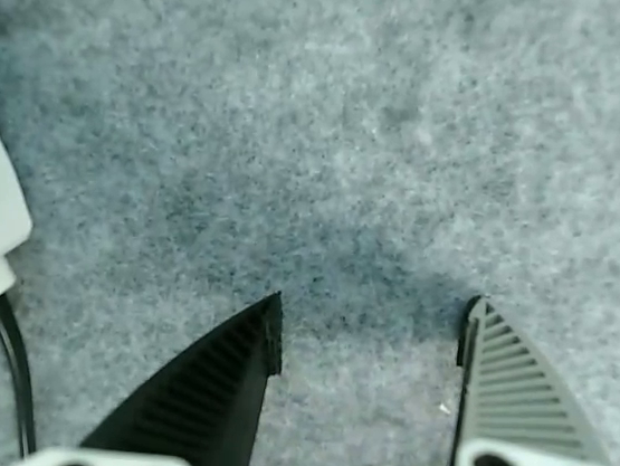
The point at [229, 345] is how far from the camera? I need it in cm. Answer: 11.0 cm
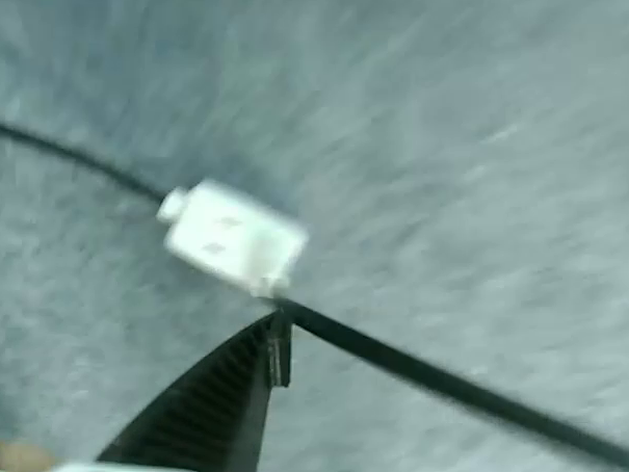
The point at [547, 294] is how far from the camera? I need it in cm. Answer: 20.7 cm
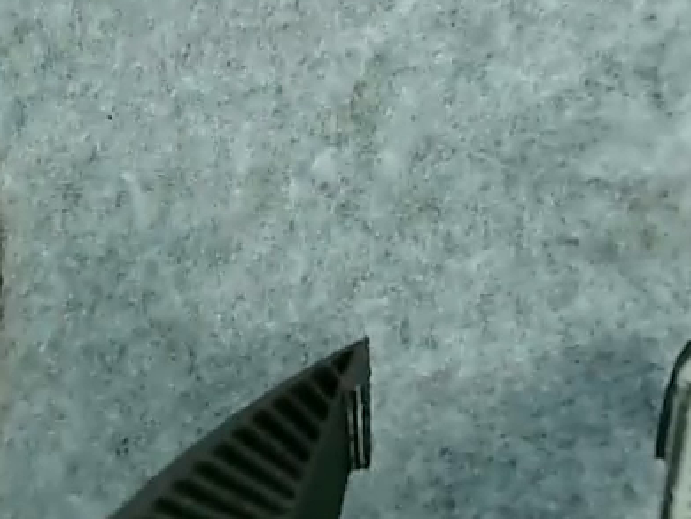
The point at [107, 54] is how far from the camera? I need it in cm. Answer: 17.8 cm
